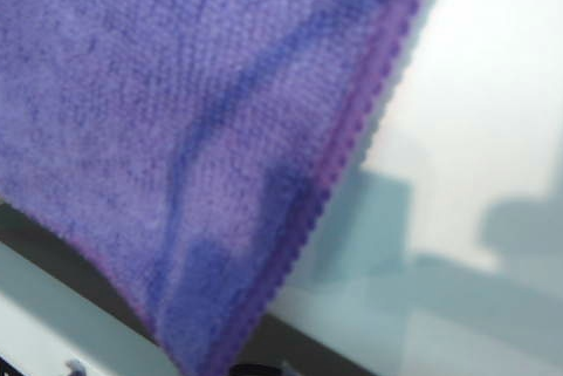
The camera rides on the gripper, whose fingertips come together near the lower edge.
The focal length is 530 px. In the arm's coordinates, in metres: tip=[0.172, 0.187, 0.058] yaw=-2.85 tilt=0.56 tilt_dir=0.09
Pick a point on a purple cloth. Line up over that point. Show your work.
Purple cloth: pixel (155, 63)
Spot straight below the gripper: (227, 328)
Offset right in the picture ≈ -0.023 m
Offset up in the picture ≈ 0.048 m
Picture right, in the arm's axes = (cos(yaw), sin(yaw)) = (cos(-2.85), sin(-2.85)) = (-0.958, -0.287)
Picture up, in the arm's axes = (-sin(yaw), cos(yaw)) = (0.287, -0.958)
Move = offset right × picture right + offset up × picture up = -0.023 × (-0.958, -0.287) + 0.048 × (0.287, -0.958) = (0.036, -0.039) m
Goal = tip + move = (0.172, 0.187) + (0.036, -0.039) = (0.208, 0.148) m
Length of the move = √(0.036² + (-0.039)²) = 0.053 m
Lined up already (within 0.02 m)? 0.053 ≥ 0.02, so no
